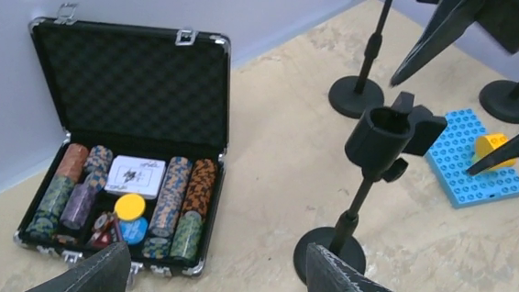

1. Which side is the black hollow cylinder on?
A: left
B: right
B
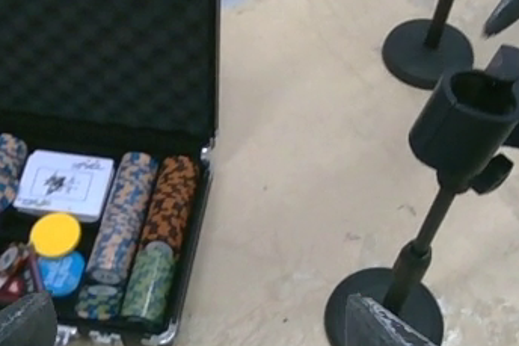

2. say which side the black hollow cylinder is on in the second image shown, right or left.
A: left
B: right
B
